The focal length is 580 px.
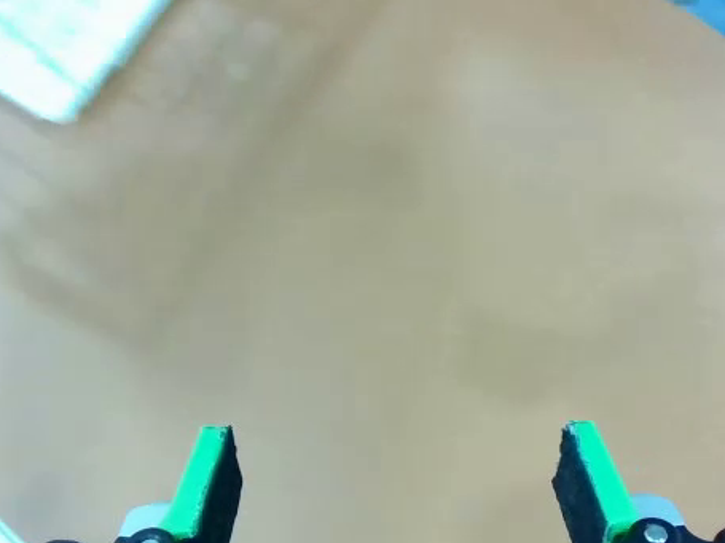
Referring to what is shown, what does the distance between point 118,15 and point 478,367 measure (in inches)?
14.31

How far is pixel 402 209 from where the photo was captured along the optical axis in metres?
0.342

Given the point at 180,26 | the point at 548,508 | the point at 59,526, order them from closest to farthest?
the point at 548,508
the point at 59,526
the point at 180,26

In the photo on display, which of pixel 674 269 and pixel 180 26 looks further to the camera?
pixel 180 26

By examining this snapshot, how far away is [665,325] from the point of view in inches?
12.34

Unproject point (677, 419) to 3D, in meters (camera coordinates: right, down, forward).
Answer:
(0.189, 0.088, 0.302)

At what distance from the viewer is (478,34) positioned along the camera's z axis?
14.12 inches

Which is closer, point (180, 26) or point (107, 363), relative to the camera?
point (107, 363)

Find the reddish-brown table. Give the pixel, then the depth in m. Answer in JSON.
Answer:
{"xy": [424, 228], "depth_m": 0.339}

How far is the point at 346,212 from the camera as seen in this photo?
34.5 centimetres

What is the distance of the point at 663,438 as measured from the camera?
11.85 inches

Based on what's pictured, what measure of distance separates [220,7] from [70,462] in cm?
33.2

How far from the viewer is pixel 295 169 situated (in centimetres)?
35.3

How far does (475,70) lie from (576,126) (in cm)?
7.4

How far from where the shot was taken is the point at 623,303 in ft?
1.046

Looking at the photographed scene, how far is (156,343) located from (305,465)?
119 mm

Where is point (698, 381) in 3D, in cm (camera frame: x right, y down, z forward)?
(20.4, 6.5, 30.5)

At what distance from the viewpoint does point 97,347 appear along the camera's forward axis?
348 mm
